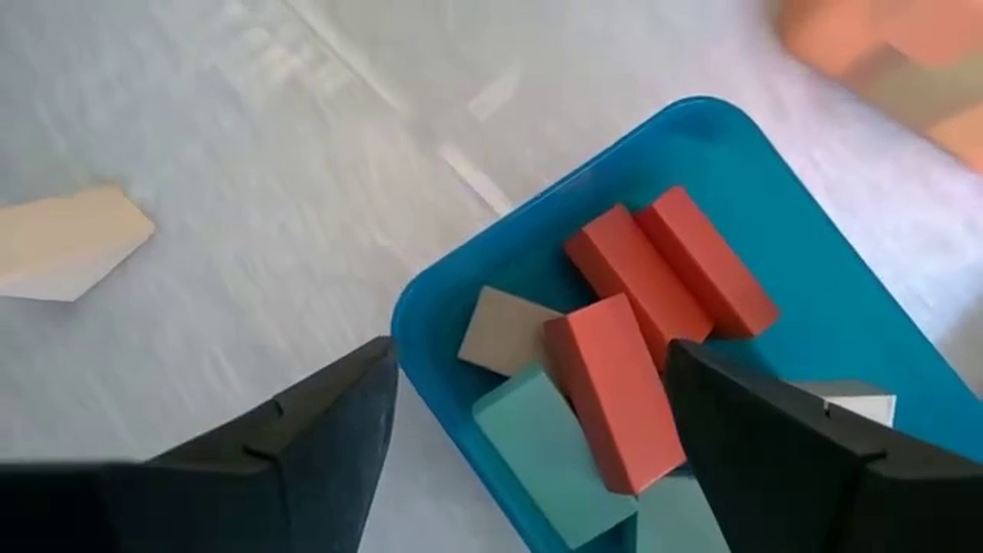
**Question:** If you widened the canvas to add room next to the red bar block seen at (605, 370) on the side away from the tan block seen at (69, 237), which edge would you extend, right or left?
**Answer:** right

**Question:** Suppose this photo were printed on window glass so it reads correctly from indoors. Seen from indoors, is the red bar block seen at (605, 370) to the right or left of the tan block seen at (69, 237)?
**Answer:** right

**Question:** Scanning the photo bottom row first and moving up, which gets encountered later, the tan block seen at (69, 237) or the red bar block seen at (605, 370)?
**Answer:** the tan block

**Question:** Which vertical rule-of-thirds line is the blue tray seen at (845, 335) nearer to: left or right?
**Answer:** right

